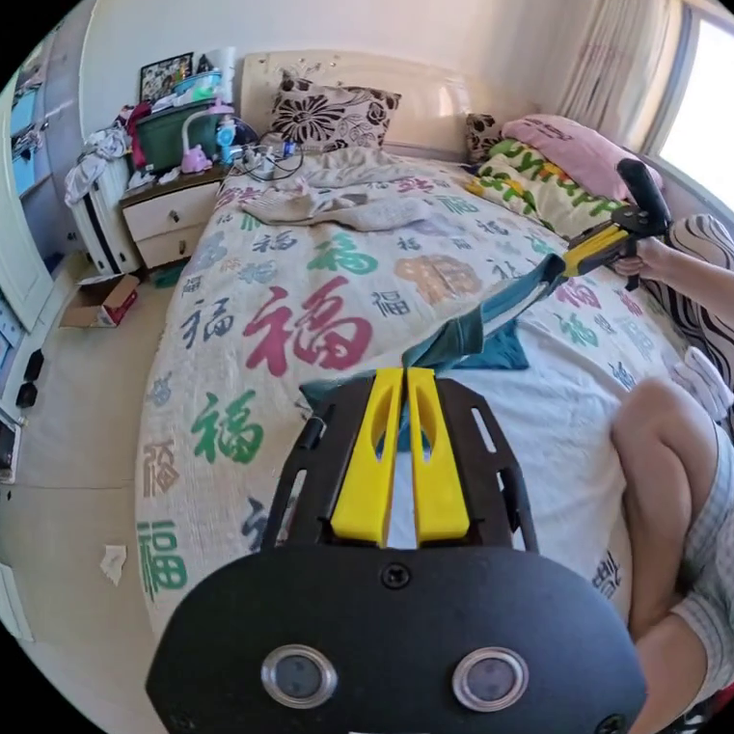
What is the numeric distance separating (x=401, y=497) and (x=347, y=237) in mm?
687

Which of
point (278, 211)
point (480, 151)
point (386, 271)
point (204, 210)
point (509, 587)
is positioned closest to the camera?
point (509, 587)

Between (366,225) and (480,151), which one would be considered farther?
(480,151)

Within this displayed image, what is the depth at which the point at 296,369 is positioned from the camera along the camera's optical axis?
0.471 m

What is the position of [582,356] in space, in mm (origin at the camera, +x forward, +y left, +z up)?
(504, -501, 23)

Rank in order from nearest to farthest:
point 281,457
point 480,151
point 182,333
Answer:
point 281,457
point 182,333
point 480,151

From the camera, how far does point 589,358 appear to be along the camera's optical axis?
0.500m

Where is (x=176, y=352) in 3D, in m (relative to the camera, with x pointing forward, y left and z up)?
(0.494, 0.400, 0.028)

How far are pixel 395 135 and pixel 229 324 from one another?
6.087 ft

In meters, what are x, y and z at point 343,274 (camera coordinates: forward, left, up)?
(0.623, 0.058, 0.219)

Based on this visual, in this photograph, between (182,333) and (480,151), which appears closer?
(182,333)

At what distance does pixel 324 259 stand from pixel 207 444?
49.9 centimetres

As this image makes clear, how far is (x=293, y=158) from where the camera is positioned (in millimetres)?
1085

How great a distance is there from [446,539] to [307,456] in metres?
0.047

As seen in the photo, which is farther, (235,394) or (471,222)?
(471,222)

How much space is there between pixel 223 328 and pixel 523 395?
2.013 feet

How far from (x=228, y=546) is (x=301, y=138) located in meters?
1.701

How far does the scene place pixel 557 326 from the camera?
1.882 ft

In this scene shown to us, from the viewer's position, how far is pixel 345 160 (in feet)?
3.674

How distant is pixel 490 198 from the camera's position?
110.2 cm

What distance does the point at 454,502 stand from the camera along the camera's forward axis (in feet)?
0.211

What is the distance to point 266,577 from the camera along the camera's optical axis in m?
0.047

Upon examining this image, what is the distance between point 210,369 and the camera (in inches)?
18.41
